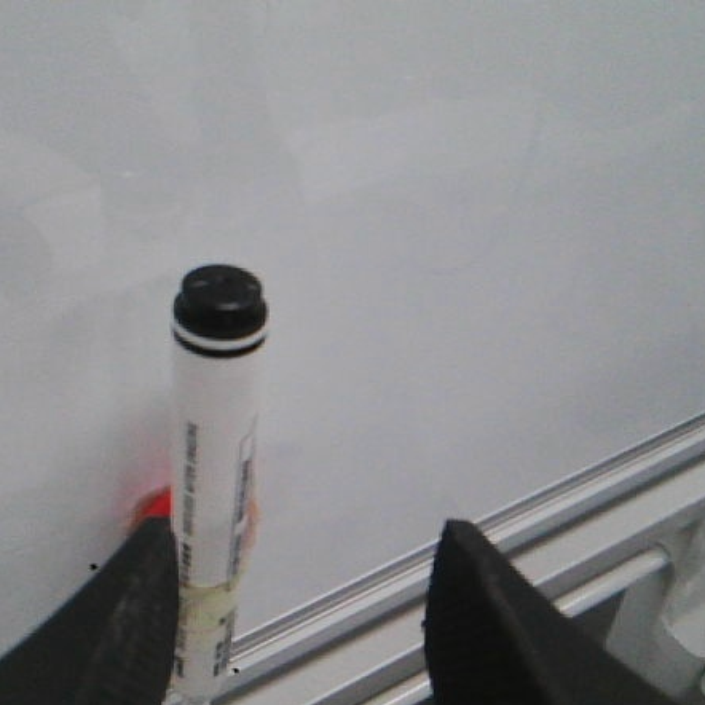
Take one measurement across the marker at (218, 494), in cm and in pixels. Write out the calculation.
True size ≈ 1.5 cm
Opposite edges: (173, 494), (252, 494)
Size in the image = 252 − 173 = 79 px
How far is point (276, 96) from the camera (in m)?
0.135
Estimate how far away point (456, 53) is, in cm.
14.6
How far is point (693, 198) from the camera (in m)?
0.206
